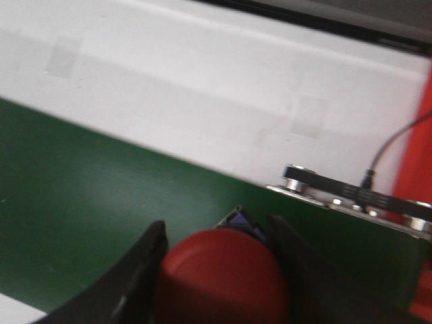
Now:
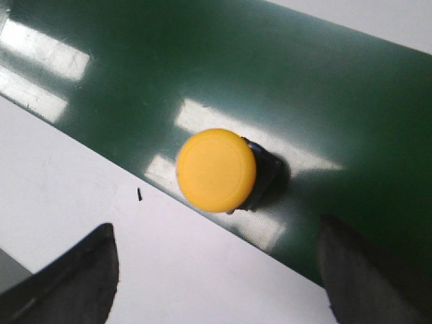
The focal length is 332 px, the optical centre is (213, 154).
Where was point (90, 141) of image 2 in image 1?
out of view
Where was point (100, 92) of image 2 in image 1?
out of view
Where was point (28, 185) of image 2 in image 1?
out of view
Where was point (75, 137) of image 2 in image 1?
out of view
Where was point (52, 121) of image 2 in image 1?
out of view
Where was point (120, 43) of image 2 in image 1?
out of view
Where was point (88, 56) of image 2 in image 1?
out of view
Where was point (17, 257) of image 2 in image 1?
out of view
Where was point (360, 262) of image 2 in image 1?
on the gripper
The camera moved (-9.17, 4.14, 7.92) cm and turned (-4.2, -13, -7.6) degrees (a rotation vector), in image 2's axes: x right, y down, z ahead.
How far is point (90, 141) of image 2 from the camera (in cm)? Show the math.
Same point in image 1: out of view, so can't triangulate
Depth by eye ≈ 26.4 cm
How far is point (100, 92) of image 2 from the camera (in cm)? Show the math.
Same point in image 1: out of view, so can't triangulate
Depth by eye ≈ 26.8 cm
